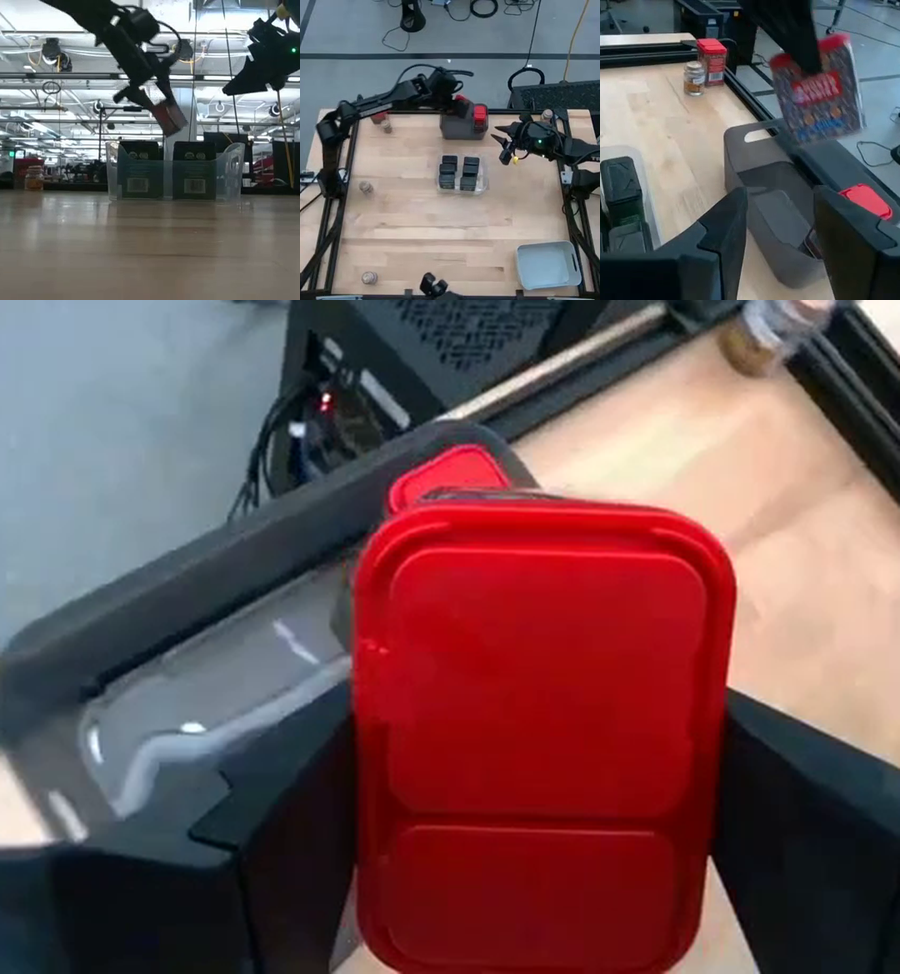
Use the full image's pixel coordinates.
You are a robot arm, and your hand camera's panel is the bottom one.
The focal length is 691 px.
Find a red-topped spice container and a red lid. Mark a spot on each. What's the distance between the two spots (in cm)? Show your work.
Red-topped spice container: pixel (537, 739), depth ≈ 8.4 cm
Red lid: pixel (537, 635), depth ≈ 8.1 cm
Offset in the image plane ≈ 1.3 cm
Depth offset = 8.4 − 8.1 = 0.3 cm
Total distance = √(offset in the image plane² + depth offset²) = √(1.3² + 0.3²) = 1.3 cm
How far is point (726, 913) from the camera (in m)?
0.321
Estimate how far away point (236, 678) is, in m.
0.288
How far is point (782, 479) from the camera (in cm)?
42.4
